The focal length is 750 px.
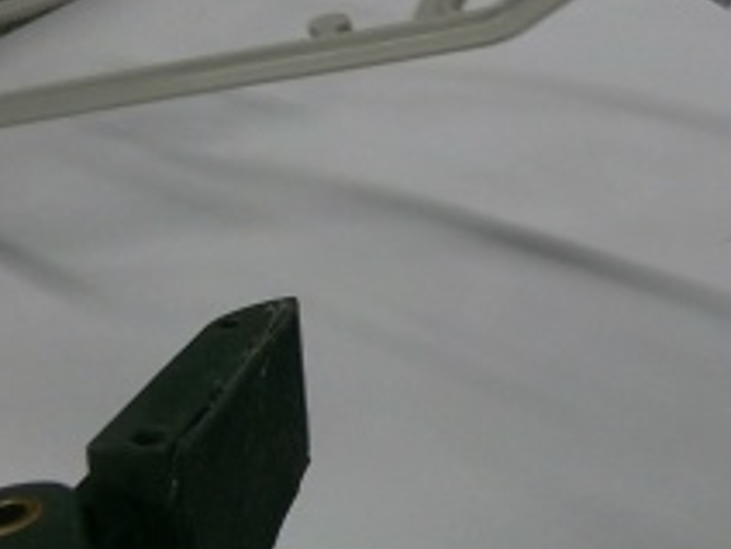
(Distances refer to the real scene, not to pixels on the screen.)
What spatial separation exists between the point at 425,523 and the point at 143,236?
0.533ft

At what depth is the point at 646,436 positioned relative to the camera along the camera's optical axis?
180 mm

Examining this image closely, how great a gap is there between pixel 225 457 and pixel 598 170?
214 millimetres

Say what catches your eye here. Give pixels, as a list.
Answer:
- hanger [287, 46]

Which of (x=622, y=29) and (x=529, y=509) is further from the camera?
(x=622, y=29)

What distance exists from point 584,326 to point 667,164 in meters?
0.083

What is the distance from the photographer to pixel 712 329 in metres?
0.198

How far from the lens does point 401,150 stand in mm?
295

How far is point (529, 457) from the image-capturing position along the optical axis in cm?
18.4

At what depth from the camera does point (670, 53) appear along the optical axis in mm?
306

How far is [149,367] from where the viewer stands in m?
0.239

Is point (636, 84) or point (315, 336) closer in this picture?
point (315, 336)

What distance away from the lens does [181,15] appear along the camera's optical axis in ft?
1.423

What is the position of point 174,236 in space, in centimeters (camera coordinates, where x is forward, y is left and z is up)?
(28.5, 6.7, 1.3)

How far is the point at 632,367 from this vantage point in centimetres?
19.6

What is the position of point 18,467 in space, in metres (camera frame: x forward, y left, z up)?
(0.223, 0.094, -0.054)

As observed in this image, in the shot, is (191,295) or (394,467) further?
(191,295)

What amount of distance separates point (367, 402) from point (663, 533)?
86mm
